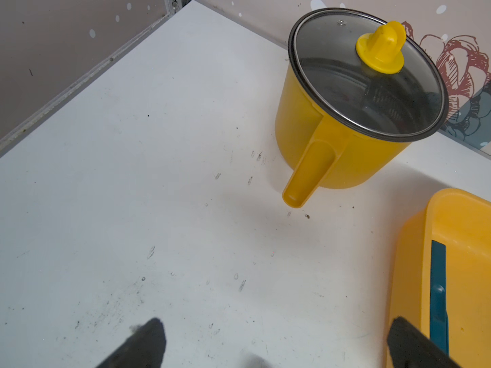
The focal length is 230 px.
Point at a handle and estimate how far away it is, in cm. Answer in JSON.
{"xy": [307, 175], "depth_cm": 22.0}
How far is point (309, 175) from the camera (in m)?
0.22
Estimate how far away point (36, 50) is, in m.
0.28
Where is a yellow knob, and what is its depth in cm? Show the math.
Position in the image: (380, 47)
Endpoints: (356, 44), (401, 48)
Apparent span = √((401 - 356)² + (48 - 44)²) = 45 px
Real span ≈ 3.9 cm
Distance = focal length × real span / apparent span = 230 × 3.9 / 45 = 19.9 cm
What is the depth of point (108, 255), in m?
0.23
